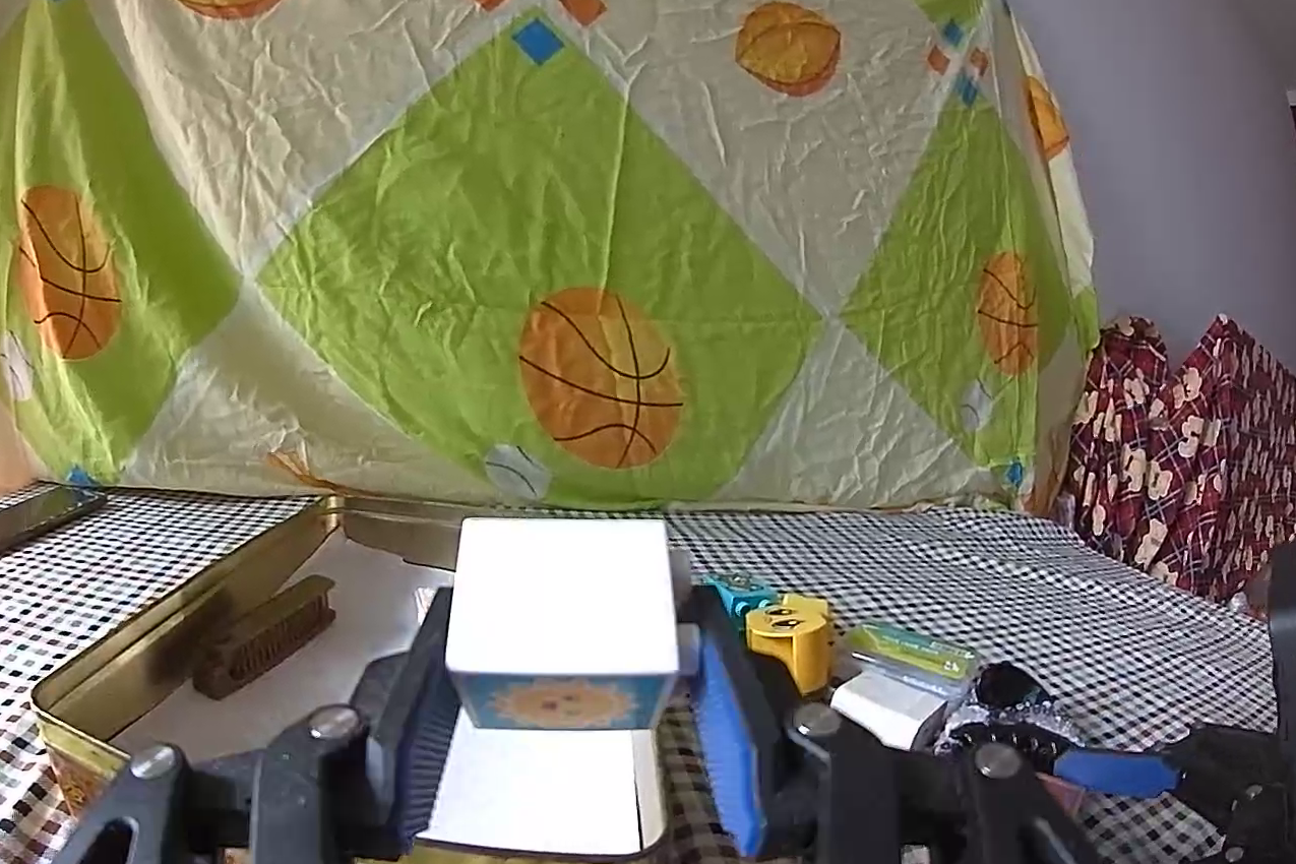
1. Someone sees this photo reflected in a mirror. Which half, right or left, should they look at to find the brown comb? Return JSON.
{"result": "right"}
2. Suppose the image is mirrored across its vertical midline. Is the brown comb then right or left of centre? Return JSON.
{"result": "right"}
